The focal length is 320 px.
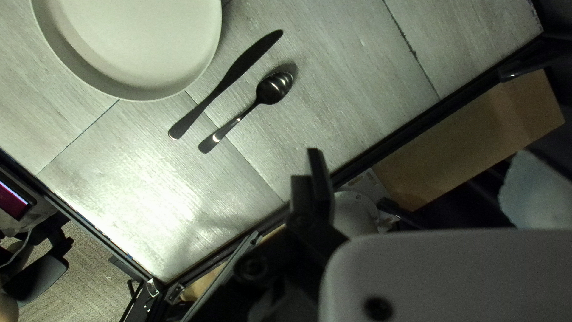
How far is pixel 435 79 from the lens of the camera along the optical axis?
49.6cm

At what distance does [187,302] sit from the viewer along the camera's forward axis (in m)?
0.668

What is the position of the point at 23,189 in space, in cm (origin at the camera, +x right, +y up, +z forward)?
(-44.0, -5.2, 54.7)

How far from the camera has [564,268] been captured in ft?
0.243

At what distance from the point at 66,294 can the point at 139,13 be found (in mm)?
2115

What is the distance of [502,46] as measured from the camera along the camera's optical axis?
478mm

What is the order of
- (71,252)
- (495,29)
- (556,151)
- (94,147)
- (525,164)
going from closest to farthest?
(525,164) < (495,29) < (94,147) < (556,151) < (71,252)

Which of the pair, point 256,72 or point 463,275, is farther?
point 256,72

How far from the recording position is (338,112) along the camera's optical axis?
516 millimetres

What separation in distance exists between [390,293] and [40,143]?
0.623 metres

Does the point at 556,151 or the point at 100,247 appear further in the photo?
the point at 100,247

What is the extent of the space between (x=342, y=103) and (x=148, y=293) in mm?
532

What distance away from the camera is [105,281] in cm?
189.9

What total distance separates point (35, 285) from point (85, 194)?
605 millimetres

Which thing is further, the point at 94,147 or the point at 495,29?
the point at 94,147

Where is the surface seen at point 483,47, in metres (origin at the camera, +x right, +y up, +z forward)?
(0.300, 0.166, 0.479)

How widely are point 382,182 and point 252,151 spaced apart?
234 mm

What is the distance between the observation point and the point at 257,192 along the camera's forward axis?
572 millimetres

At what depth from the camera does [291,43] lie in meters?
0.472

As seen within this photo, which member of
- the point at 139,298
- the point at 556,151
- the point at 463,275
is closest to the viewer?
the point at 463,275

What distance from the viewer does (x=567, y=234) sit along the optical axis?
3.28 inches

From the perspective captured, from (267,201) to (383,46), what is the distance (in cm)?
31.8

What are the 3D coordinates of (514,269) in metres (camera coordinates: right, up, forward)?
(0.053, -0.025, 0.074)
